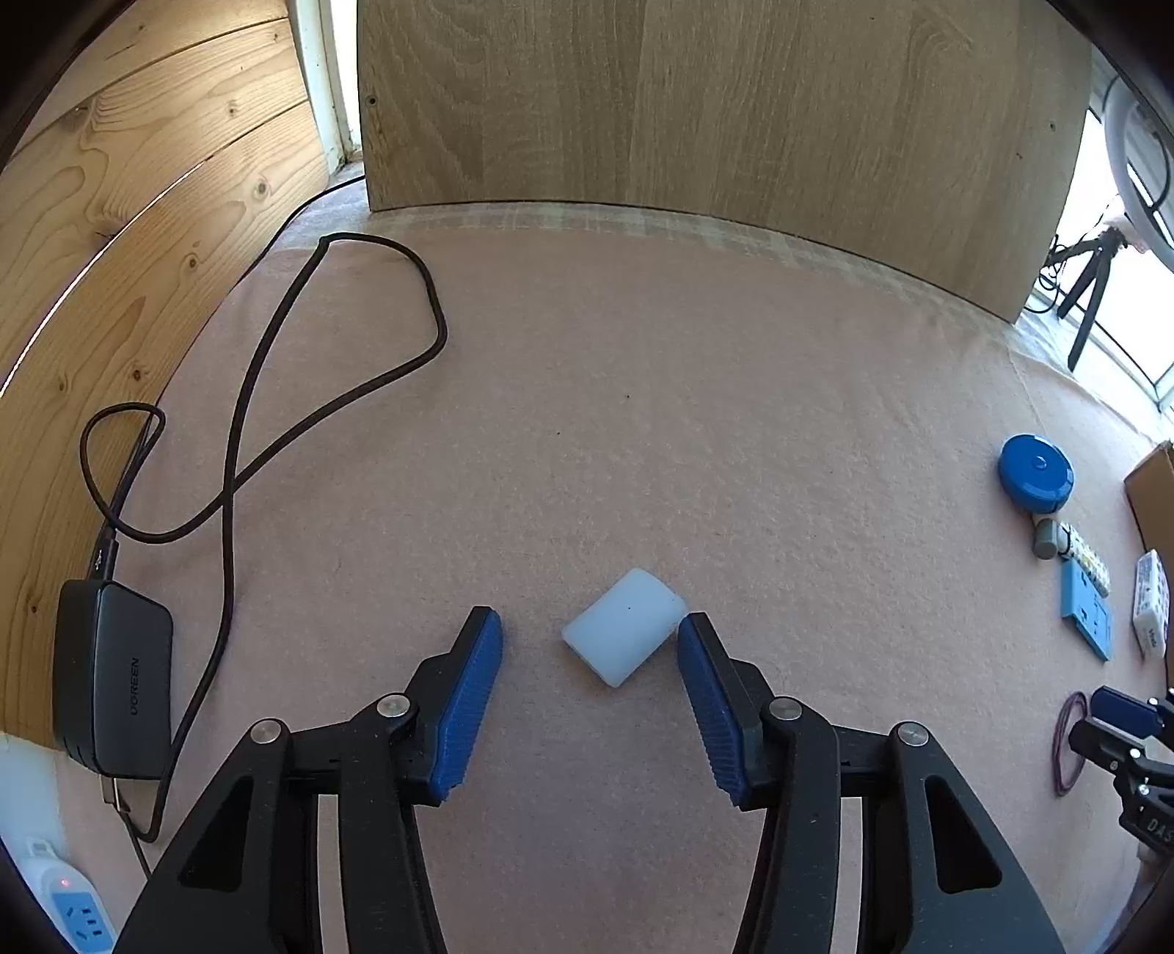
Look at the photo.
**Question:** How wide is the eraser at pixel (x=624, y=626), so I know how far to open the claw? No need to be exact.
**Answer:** 21 millimeters.

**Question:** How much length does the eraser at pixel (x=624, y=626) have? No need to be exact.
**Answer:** 31 millimeters.

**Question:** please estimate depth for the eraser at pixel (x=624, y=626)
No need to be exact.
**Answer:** 117 millimeters.

